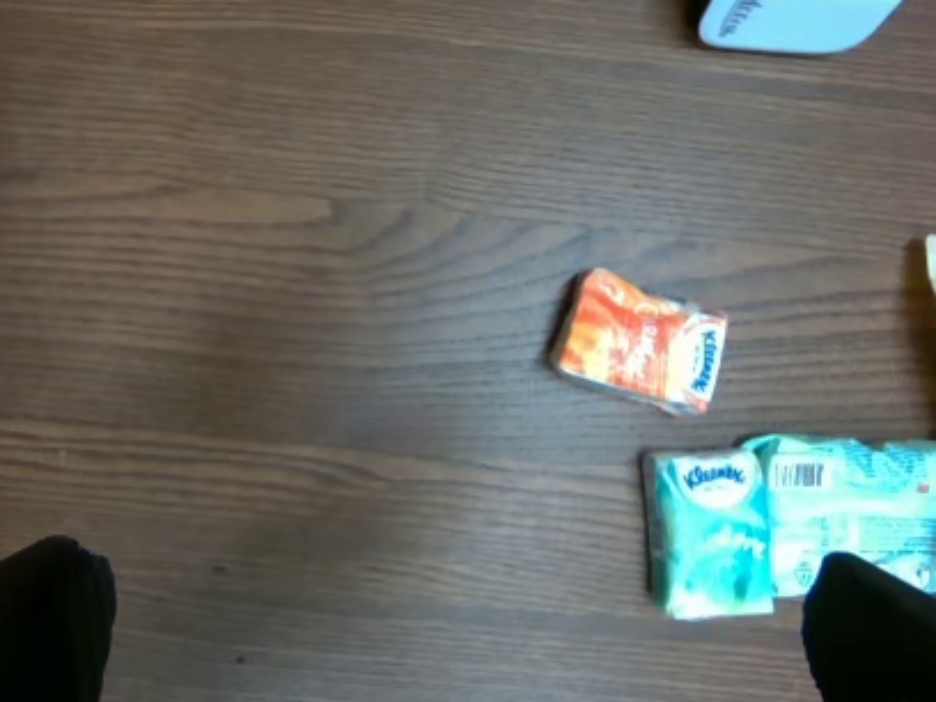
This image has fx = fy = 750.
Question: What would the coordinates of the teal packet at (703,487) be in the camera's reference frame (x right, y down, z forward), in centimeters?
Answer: [11.6, 7.7, 34.6]

